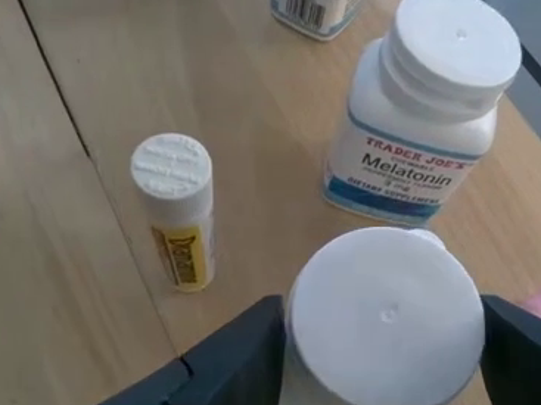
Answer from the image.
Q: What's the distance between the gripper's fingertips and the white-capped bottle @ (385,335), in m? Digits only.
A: 0.020
